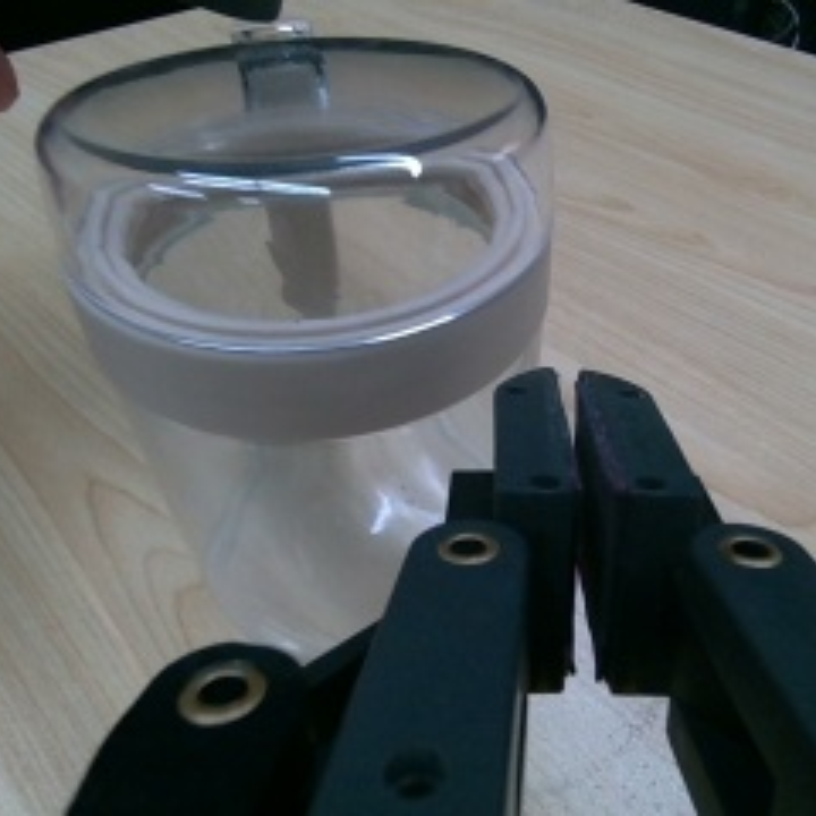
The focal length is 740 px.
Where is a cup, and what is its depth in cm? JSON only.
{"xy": [283, 328], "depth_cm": 9.9}
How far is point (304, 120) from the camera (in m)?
0.15
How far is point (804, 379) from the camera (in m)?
0.23
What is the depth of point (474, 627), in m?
0.06
